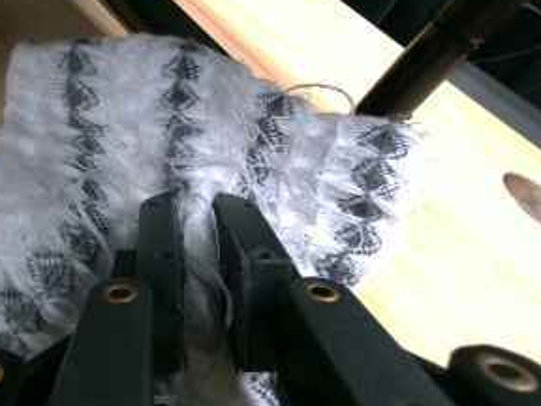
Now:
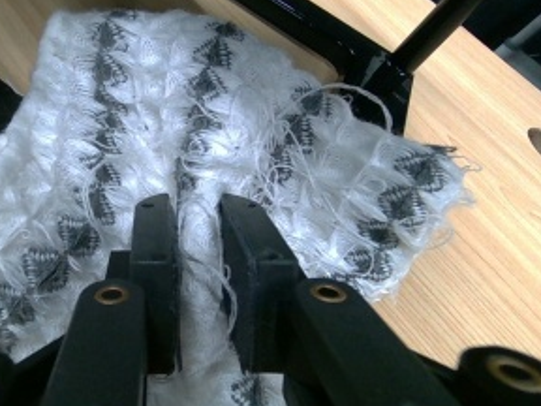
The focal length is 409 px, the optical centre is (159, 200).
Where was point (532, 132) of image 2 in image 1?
[507, 176]
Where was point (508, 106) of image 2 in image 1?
[476, 148]
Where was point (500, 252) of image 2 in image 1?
hidden
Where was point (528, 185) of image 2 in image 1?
[518, 253]
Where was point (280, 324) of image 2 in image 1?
on the gripper
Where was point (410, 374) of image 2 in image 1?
on the gripper
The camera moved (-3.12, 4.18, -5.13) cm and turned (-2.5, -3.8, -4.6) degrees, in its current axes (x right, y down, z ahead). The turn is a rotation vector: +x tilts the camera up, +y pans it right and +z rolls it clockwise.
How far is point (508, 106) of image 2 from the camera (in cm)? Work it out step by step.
In image 1: (476, 148)
Lens distortion: small
Without the rotation = (476, 148) rotated by (2.5, 3.8, 4.6) degrees = (528, 155)
Shift in y = 155 - 106 = 49 px
Pixels from centre = 155 - 200 = -45 px
Depth = (focal length * move down - pixels from centre * move ahead) / shift = (409 * 4.18 - (-45) * (-5.13)) / 49 = (1709.62 - 230.85) / 49 = 1478.77 / 49 = 30.2 cm
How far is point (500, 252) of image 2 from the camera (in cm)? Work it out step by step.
In image 1: hidden, so can't triangulate
Estimated depth: about 19.5 cm
